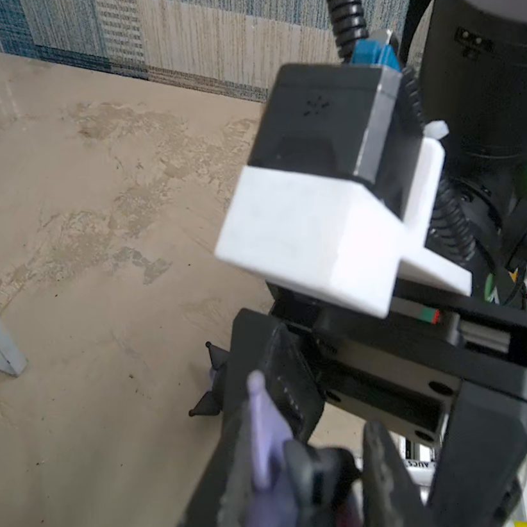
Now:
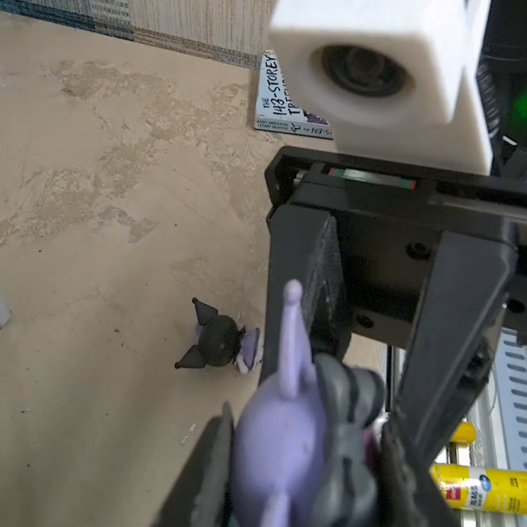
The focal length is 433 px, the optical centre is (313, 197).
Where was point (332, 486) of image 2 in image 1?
moved
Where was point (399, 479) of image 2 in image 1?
on the gripper
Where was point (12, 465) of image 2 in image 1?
[26, 521]
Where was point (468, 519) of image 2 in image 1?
out of view
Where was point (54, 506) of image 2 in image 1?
out of view
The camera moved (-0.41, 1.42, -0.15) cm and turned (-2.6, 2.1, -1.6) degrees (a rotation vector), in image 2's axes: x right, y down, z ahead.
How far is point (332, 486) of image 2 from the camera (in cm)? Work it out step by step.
In image 1: it moved, so can't triangulate
Estimated depth ≈ 7.5 cm
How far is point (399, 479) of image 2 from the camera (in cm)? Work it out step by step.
In image 1: it moves with the camera, so can't triangulate
Estimated depth ≈ 7.4 cm
